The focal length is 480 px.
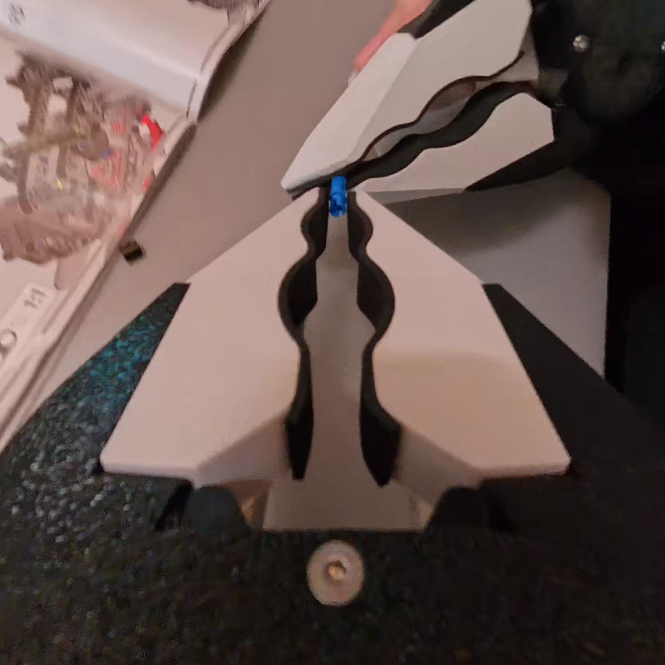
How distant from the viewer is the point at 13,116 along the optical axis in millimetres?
207

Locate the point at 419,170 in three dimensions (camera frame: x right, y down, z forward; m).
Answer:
(0.031, -0.059, 0.161)

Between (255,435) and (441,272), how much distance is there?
51mm

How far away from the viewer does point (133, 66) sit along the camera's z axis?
0.223 m

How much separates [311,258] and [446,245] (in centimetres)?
16.8

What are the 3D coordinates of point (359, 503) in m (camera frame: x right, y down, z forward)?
(0.012, 0.069, 0.219)

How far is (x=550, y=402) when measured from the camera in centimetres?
7.6

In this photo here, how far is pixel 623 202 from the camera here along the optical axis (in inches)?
11.41

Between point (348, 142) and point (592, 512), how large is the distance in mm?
124

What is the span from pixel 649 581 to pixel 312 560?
0.038 meters

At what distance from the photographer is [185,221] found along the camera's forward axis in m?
0.226

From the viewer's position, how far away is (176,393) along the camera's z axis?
0.077 metres

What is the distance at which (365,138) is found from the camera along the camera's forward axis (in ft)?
0.488

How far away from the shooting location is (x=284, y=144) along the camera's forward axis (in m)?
0.246
